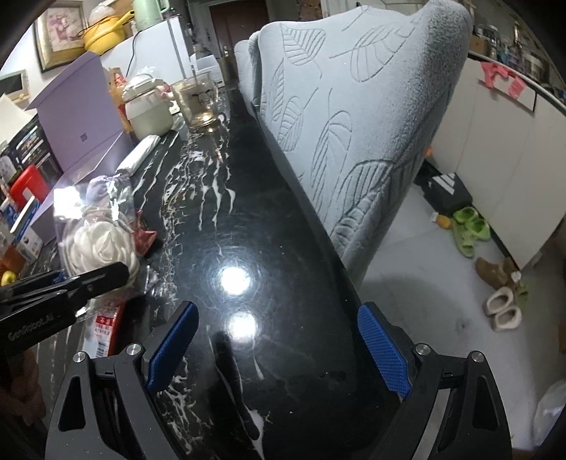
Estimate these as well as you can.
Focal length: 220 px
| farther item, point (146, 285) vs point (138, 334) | point (146, 285) |
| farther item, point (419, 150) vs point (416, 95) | point (419, 150) |
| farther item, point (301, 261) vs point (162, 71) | point (162, 71) |
